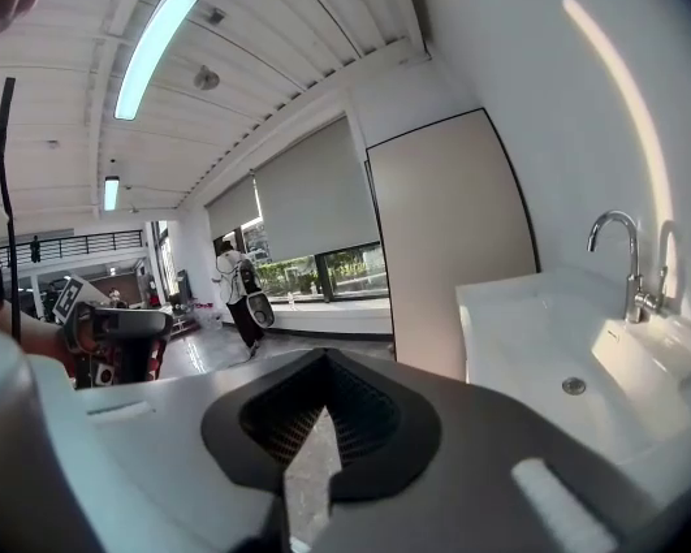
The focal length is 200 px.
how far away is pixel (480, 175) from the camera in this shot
About 3.3 ft.
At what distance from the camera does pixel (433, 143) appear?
The camera is 3.6 ft from pixel (433, 143).
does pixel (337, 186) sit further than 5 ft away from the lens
Yes
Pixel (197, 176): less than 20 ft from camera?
Yes
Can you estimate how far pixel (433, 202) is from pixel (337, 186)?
About 4.4 ft.
